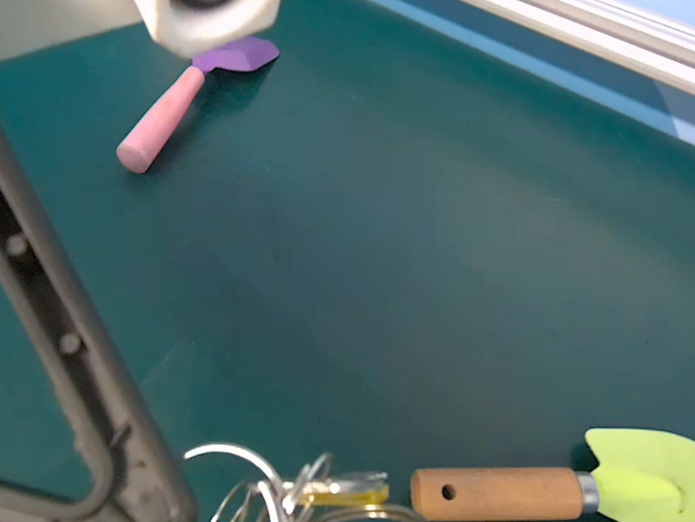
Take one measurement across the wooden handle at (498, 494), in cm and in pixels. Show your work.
Real size ≈ 8.2 cm
Edges: (412, 496), (582, 493)
Size in the image = √((582 − 412)² + (496 − 493)²) = 170 px
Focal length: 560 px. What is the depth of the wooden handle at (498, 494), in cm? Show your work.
Depth = focal length × real size ÷ size in the image = 560 × 8.2 ÷ 170 = 27.0 cm
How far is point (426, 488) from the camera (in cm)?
27.3
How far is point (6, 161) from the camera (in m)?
0.082
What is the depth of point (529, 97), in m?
0.504
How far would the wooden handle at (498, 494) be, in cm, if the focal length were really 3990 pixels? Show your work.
Depth = focal length × real size ÷ size in the image = 3990 × 8.2 ÷ 170 = 192.5 cm
